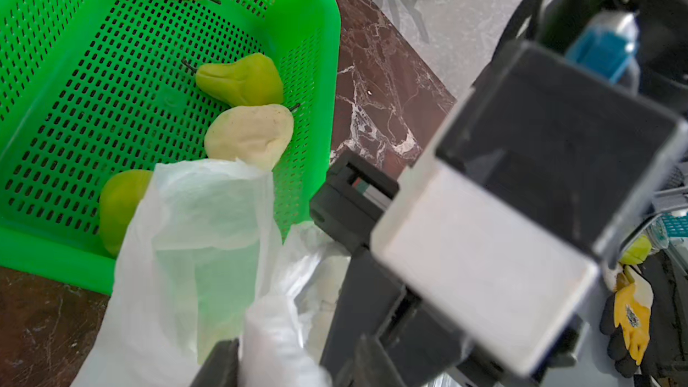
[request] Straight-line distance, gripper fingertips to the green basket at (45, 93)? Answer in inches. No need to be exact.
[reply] 12 in.
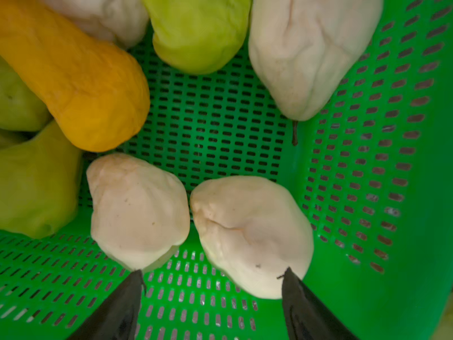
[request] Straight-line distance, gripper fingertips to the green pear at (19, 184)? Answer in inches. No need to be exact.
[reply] 5 in.
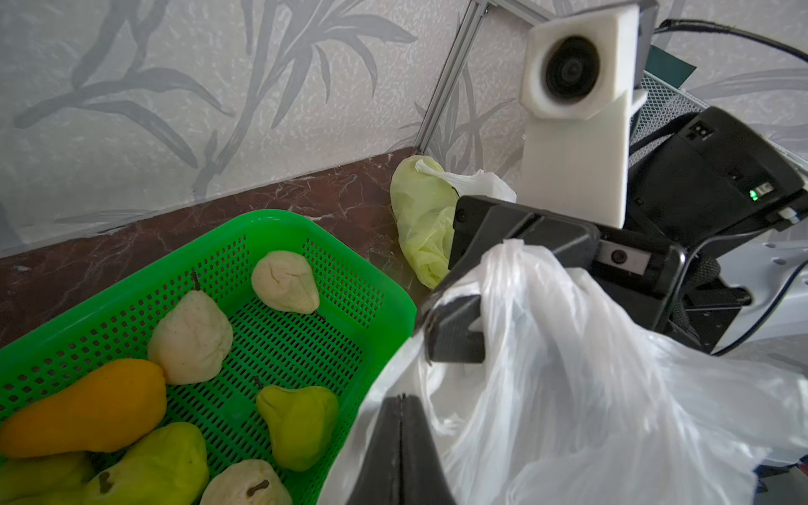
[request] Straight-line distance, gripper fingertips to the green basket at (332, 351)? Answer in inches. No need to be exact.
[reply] 12 in.
